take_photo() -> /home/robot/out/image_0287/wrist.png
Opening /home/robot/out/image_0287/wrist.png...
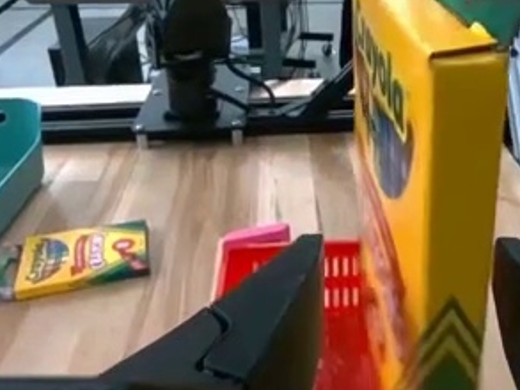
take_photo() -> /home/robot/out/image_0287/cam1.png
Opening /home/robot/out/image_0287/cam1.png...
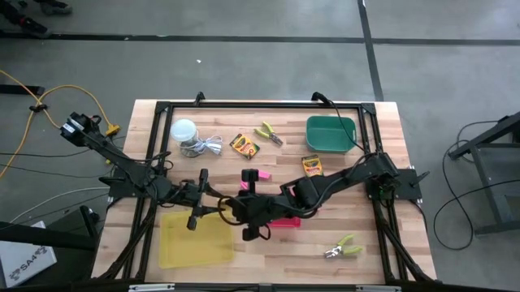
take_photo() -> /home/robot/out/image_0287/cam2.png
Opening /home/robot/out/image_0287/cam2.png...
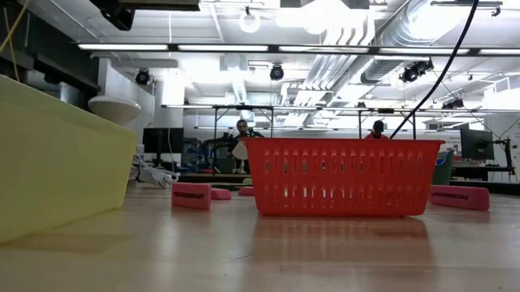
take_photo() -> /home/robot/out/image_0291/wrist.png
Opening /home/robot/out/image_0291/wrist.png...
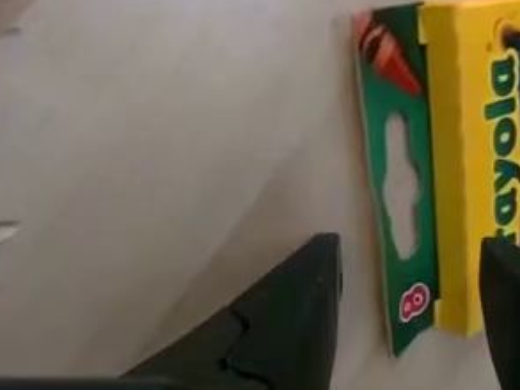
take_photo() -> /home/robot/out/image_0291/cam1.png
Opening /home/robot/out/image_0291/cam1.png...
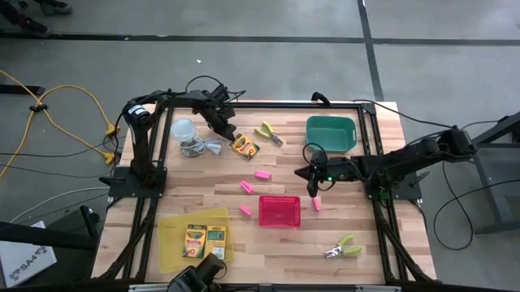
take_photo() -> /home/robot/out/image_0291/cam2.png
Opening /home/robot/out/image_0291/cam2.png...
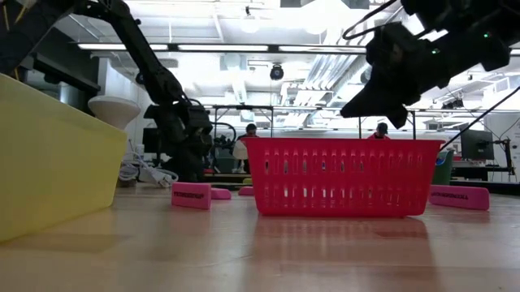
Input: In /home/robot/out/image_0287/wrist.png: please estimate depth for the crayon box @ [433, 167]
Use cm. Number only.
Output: 7.5
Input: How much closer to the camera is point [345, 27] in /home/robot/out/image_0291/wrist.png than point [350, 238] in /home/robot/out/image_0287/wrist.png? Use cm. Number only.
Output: 45.5
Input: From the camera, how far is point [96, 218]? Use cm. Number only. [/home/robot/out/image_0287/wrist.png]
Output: 61.8
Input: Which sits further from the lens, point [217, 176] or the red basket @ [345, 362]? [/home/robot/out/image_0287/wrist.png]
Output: point [217, 176]
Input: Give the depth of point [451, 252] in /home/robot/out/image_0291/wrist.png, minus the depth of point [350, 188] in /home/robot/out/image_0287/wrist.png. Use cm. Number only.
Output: -52.2
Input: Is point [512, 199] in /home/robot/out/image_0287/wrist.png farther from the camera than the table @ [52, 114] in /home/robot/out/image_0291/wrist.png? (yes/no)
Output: Yes.
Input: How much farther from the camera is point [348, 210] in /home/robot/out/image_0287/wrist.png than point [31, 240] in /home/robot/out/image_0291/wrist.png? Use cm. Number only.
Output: 51.7
